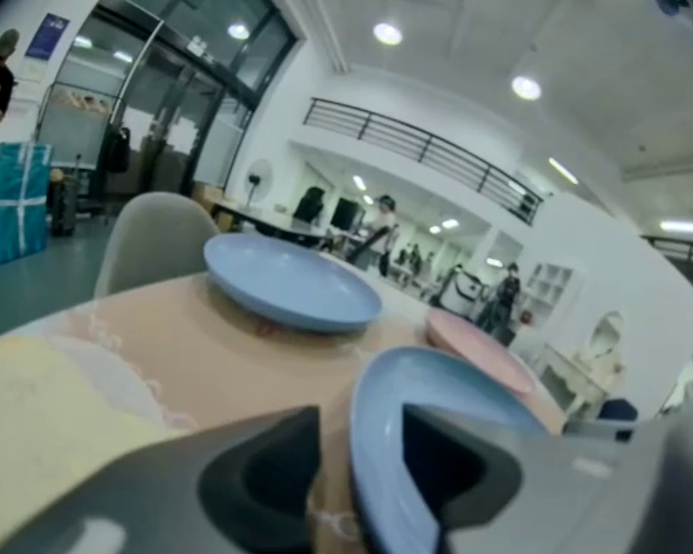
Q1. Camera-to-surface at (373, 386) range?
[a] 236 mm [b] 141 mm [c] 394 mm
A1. b

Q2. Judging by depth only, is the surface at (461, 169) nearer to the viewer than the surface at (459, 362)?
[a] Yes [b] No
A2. b

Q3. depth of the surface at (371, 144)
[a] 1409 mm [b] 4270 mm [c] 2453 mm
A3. b

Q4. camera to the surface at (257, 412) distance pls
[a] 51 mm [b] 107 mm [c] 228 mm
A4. b

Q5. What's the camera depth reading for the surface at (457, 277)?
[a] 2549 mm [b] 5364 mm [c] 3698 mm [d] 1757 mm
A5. c

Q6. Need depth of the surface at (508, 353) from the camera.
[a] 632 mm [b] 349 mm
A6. b

